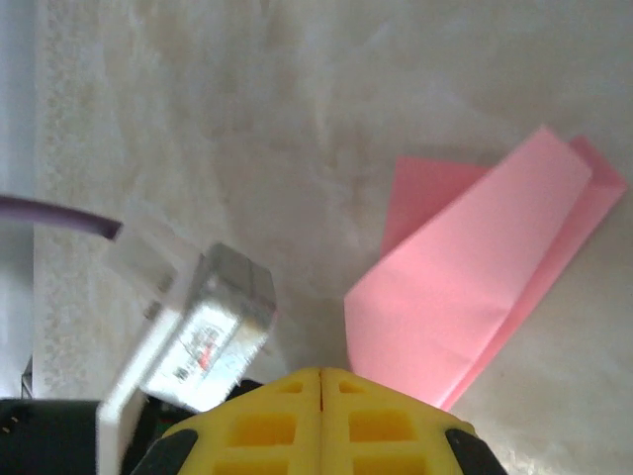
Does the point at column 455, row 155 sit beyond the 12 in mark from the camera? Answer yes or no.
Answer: no
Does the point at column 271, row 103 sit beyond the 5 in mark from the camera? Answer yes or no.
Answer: yes
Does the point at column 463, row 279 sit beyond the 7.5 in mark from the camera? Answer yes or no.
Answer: no
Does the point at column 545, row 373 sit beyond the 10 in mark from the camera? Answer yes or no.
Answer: no
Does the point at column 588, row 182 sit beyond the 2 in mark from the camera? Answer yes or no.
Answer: yes
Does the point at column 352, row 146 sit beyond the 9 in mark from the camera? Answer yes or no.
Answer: no
